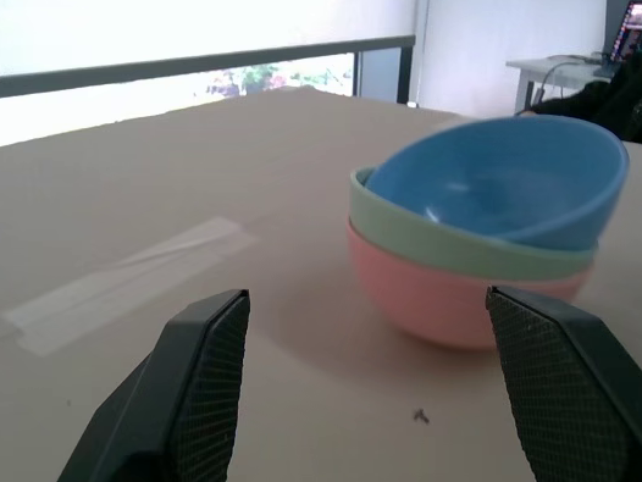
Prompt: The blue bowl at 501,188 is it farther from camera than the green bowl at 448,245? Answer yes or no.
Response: yes

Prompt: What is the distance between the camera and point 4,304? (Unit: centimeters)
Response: approximately 31.8cm

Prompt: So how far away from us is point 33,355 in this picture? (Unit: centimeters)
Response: approximately 27.2cm

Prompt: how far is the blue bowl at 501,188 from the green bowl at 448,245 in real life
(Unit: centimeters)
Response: approximately 11.4cm

